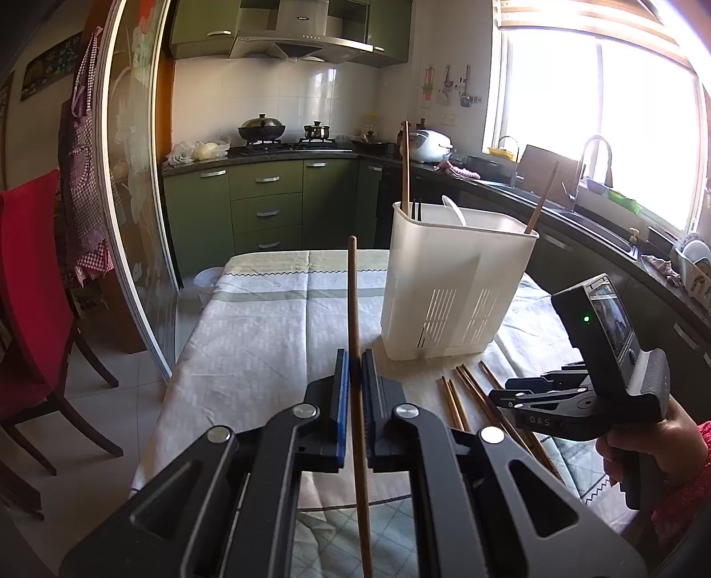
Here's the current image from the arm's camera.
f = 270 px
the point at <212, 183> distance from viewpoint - 1.3 m
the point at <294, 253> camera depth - 0.5 m
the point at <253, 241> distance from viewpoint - 1.7 m
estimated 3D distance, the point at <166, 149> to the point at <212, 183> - 0.6 m
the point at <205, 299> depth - 1.3 m
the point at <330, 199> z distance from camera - 1.8 m
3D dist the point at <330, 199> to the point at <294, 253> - 1.4 m
